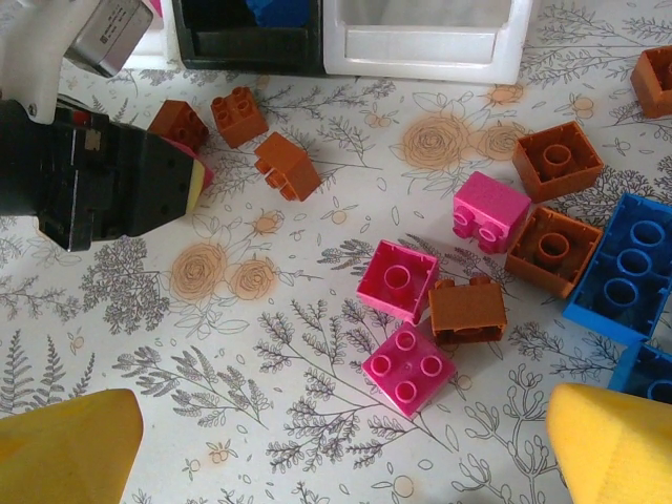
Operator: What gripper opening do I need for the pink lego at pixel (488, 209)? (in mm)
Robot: 33 millimeters.
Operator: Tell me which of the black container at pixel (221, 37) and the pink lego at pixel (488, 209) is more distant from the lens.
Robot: The black container.
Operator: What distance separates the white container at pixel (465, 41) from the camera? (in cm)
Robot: 23.5 centimeters.
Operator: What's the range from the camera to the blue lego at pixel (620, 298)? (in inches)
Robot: 7.2 inches.
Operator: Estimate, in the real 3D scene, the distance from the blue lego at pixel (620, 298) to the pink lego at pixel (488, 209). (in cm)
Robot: 7.0 centimeters.
